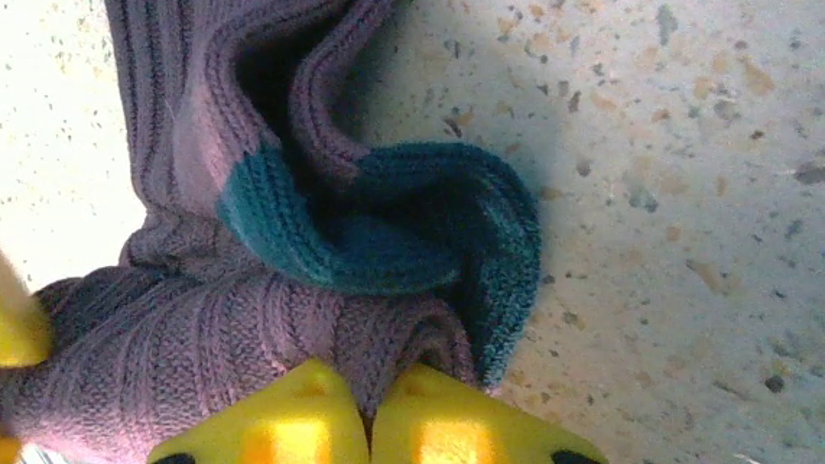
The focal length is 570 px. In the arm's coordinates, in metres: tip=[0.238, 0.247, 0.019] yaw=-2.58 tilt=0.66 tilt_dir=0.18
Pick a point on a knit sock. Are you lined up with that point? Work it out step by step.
Knit sock: pixel (158, 349)
Where the gripper would land if lowered straight down: (419, 352)
Error right in the picture ≈ -0.028 m
Error up in the picture ≈ 0.008 m
Picture right, in the arm's axes = (cos(yaw), sin(yaw)) = (cos(-2.58), sin(-2.58)) = (-0.846, -0.533)
Picture up, in the arm's axes = (-sin(yaw), cos(yaw)) = (0.533, -0.846)
Move = error right × picture right + error up × picture up = -0.028 × (-0.846, -0.533) + 0.008 × (0.533, -0.846) = (0.028, 0.008) m
Target = tip + move = (0.238, 0.247) + (0.028, 0.008) = (0.266, 0.255) m
Length of the move = √(0.028² + 0.008²) = 0.029 m
Lined up (within 0.02 m)? 0.029 ≥ 0.02, so no
